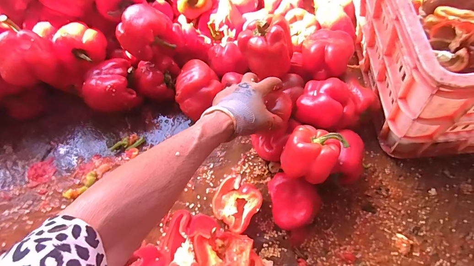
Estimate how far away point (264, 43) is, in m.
0.446
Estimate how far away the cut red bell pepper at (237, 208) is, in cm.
47.5
